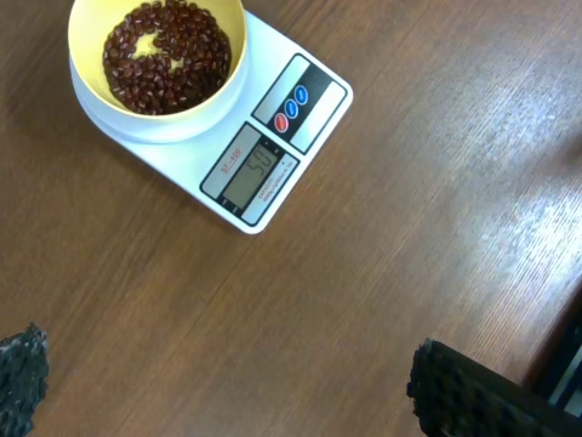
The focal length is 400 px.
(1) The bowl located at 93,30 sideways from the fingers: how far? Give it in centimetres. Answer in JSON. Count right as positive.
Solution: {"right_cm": -10.2}
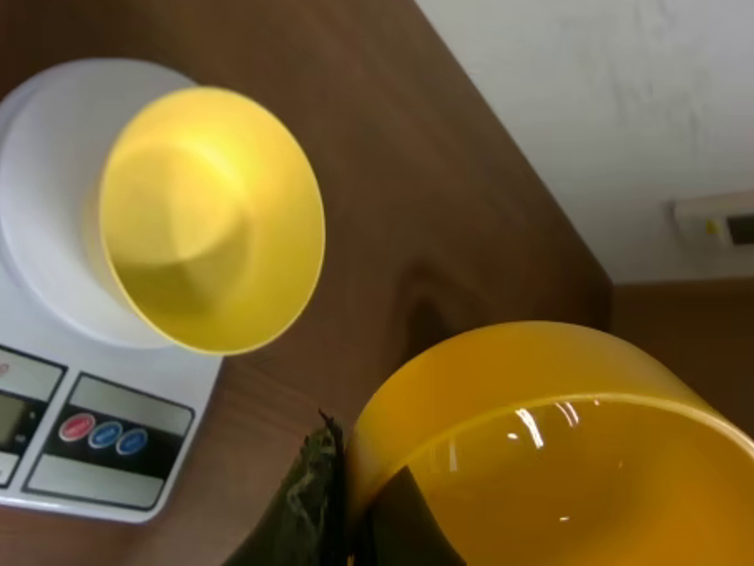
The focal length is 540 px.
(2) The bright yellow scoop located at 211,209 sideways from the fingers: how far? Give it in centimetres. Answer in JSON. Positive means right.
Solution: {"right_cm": -7.9}
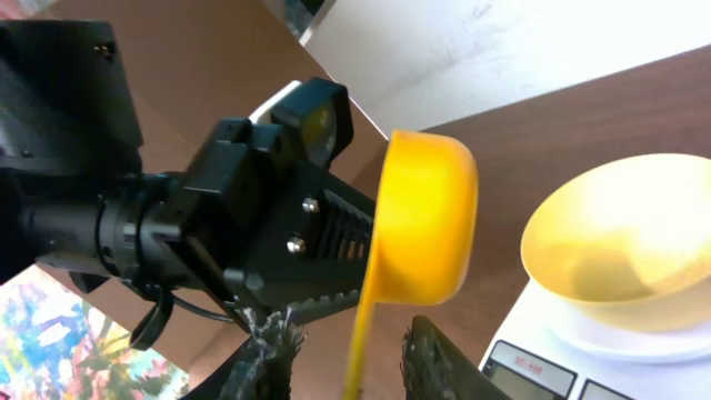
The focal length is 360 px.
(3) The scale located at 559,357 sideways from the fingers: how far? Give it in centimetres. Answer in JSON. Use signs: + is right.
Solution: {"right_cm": 14.3}
